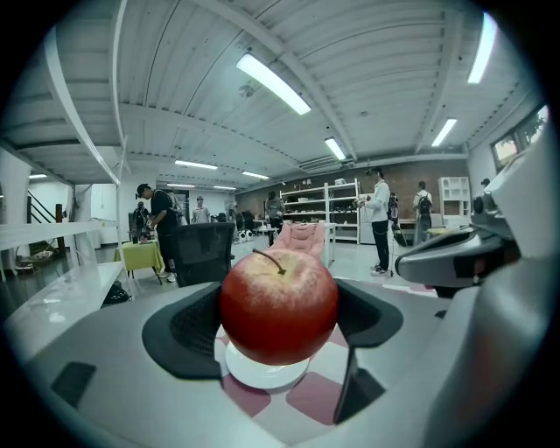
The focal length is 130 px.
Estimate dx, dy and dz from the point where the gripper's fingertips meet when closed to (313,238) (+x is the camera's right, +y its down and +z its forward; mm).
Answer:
(460, 194, 1628)

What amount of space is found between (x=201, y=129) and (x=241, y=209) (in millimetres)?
4152

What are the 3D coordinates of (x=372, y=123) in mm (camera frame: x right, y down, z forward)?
(2001, -2071, 2103)

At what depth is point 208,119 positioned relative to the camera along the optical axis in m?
1.95

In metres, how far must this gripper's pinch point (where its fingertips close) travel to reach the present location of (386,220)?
2.18

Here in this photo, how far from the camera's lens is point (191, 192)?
4.59 meters

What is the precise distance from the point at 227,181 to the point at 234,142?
9.792 feet

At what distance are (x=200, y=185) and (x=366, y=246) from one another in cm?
613.2

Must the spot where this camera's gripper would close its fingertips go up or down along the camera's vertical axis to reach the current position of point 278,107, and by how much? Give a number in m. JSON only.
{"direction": "up", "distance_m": 2.006}

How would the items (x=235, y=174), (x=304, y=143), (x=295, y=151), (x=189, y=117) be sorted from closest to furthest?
(x=189, y=117) → (x=304, y=143) → (x=295, y=151) → (x=235, y=174)

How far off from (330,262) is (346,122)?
9.753 ft

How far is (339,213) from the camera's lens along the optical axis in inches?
169.74

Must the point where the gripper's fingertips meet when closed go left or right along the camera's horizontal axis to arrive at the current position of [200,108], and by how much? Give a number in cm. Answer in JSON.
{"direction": "left", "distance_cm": 131.6}

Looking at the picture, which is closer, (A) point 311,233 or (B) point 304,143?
(A) point 311,233

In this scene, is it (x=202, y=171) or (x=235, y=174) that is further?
(x=235, y=174)

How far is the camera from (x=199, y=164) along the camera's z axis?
2988mm

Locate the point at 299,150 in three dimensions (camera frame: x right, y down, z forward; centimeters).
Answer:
(61.5, -206.0, 364.0)

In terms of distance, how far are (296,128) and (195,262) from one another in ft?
9.88

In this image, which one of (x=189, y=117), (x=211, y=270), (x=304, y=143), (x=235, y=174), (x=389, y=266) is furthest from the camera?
(x=235, y=174)

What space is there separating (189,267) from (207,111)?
8.105 ft

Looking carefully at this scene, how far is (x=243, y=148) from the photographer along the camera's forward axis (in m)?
3.24

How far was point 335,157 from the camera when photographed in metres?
3.86

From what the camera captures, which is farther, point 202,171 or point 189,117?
point 202,171

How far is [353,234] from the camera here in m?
4.05

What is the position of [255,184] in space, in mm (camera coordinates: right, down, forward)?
(-1069, -1610, 5736)

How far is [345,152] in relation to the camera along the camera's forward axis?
3.58 metres

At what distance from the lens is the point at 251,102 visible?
171.7 centimetres
